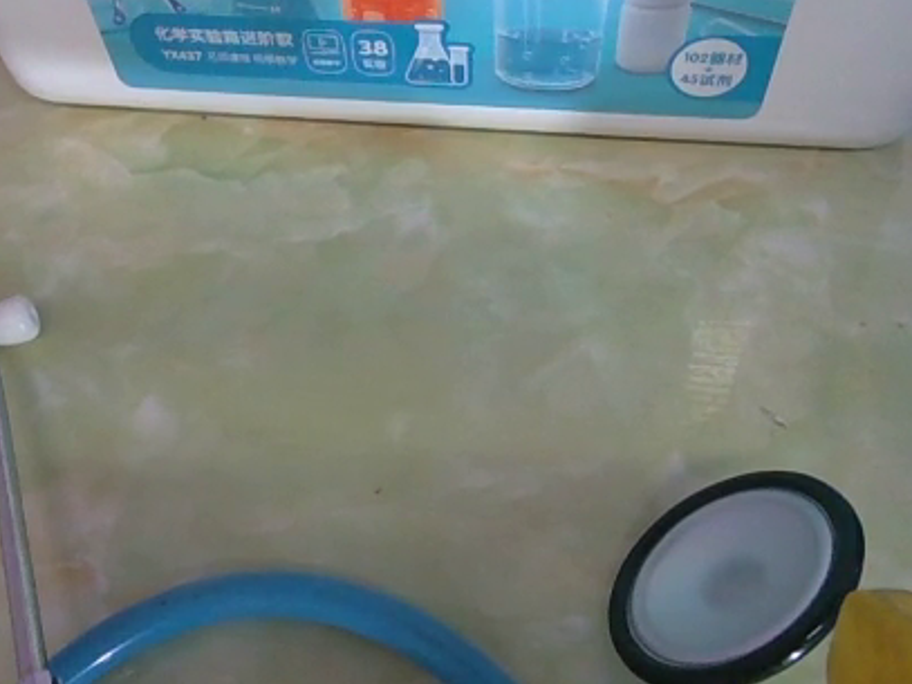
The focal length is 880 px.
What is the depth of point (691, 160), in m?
0.246
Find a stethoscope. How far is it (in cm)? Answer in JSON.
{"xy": [729, 588], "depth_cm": 14.6}
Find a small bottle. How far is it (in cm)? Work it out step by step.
Pixel: (655, 16)
Edge pixels: (619, 16), (685, 27)
Span in the image = √((685 - 619)² + (27 - 16)²) = 67 px
Actual span ≈ 1.6 cm
Depth = focal length · actual span / span in the image = 880 · 1.6 / 67 = 21.0 cm
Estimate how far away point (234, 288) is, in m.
0.228
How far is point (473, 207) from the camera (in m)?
0.240
